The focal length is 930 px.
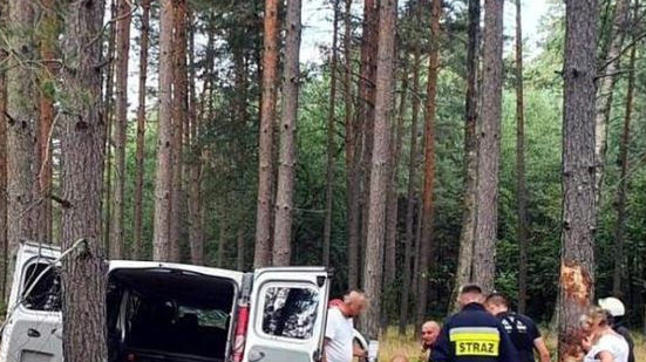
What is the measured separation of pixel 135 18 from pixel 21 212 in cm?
974

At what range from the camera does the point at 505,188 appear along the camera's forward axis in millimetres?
35956

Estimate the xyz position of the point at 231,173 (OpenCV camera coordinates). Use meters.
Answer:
(-2.83, -0.21, 28.50)

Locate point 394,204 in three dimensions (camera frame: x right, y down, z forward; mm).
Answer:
(1822, 641, 24657)

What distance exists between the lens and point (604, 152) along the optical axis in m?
28.7

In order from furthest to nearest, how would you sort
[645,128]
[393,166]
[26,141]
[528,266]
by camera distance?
[528,266] → [645,128] → [393,166] → [26,141]

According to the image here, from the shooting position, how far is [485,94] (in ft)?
40.4

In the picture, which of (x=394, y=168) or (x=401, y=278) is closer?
(x=394, y=168)

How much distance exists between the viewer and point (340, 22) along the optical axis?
88.9 feet

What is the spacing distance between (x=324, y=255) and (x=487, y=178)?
19080 millimetres

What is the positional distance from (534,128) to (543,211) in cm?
443

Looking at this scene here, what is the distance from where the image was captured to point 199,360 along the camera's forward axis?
1039 cm

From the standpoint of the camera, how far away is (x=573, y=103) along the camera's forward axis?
8.48 m

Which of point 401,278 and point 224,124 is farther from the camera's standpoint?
point 401,278

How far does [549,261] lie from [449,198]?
5.00 meters

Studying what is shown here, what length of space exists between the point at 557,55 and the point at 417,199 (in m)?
8.32

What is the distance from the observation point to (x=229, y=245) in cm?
3500

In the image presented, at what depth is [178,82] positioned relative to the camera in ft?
70.2

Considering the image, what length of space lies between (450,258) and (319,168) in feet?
21.9

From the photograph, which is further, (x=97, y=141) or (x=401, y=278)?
(x=401, y=278)

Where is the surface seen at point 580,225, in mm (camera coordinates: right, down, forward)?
(2210, 404, 8353)

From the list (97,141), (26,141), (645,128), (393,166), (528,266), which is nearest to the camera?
(97,141)

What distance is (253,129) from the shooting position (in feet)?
90.9
